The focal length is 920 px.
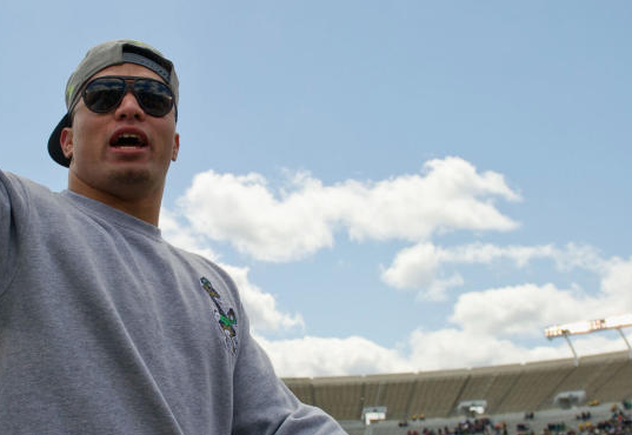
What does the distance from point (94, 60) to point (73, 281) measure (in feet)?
2.20

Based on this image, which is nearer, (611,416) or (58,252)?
(58,252)

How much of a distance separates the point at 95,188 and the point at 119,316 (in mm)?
456

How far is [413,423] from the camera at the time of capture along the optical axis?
211 feet

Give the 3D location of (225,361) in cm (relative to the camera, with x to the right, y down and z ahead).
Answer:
(-21, 33, 209)

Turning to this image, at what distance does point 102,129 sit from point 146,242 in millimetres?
285

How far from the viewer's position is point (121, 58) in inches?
84.4

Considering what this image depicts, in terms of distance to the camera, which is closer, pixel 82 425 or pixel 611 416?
pixel 82 425

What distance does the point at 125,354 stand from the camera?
172 centimetres

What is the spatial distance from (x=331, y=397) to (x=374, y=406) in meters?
3.19

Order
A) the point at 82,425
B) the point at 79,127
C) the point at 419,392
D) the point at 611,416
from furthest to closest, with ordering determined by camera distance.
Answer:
1. the point at 419,392
2. the point at 611,416
3. the point at 79,127
4. the point at 82,425

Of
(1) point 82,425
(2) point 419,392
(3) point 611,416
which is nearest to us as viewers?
(1) point 82,425

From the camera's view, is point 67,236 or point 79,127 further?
point 79,127

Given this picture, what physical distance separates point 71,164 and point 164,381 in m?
0.70

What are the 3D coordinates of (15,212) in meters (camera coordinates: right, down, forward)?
(-0.57, -0.01, 1.70)

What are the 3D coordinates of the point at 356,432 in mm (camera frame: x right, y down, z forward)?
(2547, 14599, 63426)

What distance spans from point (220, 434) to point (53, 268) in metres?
0.58

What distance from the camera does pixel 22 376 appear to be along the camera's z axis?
5.33 feet

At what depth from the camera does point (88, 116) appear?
2.11 meters

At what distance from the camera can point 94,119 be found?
6.88 feet

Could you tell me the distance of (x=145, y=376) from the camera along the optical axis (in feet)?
5.63

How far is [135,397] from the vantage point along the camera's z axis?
5.63 ft

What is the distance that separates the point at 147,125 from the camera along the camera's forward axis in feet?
6.91
